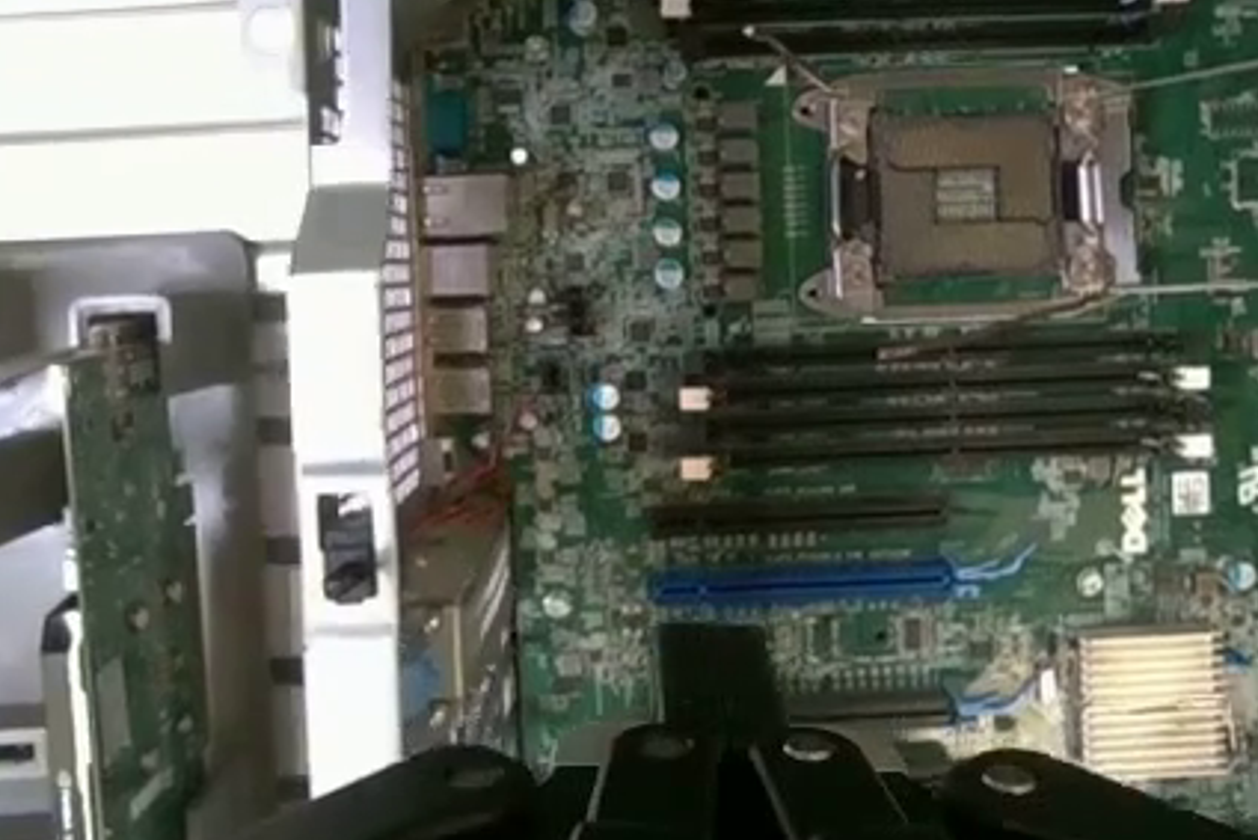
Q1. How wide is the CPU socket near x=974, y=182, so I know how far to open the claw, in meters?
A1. 0.088 m.

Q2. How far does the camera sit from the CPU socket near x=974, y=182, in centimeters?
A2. 35.6 cm.

